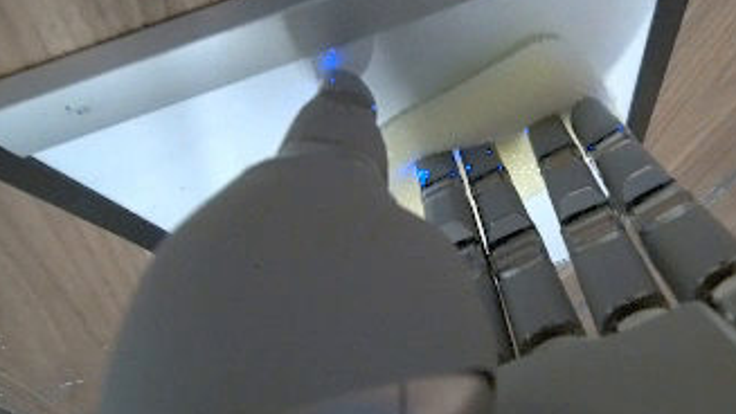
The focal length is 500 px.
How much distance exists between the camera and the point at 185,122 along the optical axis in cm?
15.3

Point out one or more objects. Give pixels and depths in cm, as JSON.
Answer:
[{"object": "whiteboard", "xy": [230, 95], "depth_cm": 14.6}, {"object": "sponge", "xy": [509, 79], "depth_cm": 13.6}]

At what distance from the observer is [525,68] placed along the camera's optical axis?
0.442 feet

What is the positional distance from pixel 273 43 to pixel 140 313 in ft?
0.293

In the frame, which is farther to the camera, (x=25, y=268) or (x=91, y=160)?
(x=25, y=268)

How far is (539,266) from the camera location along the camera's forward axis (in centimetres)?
10.3

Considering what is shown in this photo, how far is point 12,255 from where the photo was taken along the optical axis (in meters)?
0.208

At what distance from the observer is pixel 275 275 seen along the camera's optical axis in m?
0.055

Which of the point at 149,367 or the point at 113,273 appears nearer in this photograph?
the point at 149,367

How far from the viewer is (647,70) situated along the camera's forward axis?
160mm

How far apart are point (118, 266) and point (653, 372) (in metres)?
0.215

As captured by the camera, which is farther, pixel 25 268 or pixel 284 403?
pixel 25 268

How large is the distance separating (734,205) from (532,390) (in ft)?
1.071

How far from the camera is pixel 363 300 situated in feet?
0.172

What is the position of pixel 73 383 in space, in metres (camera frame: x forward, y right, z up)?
(0.328, -0.158, -0.091)

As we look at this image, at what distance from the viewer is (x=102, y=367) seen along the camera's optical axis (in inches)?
12.40

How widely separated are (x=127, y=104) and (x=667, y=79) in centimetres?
17.9

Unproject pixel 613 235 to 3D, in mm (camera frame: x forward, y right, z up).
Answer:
(96, 51, -5)
